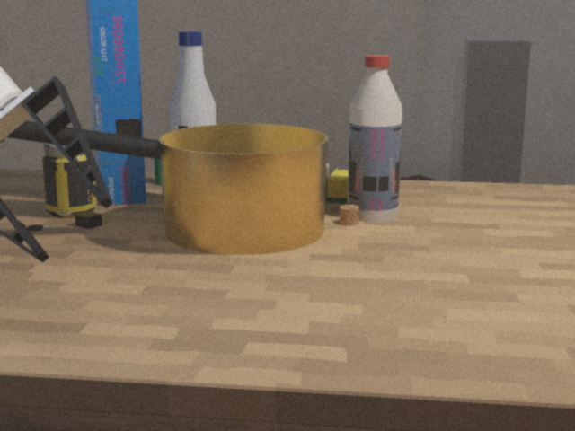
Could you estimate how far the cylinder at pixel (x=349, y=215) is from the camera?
About 41.3 in from the camera.
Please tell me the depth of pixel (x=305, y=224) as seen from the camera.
38.1 in.
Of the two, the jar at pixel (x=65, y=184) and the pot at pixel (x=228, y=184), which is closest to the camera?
The pot is nearer the lens.
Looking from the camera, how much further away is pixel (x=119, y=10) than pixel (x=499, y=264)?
Looks like 6.7 in.
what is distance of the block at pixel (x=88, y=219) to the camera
Approximately 40.8 in.
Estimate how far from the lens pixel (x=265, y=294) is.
It's about 32.5 in away.
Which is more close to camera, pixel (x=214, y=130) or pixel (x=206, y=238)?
Going with pixel (x=206, y=238).
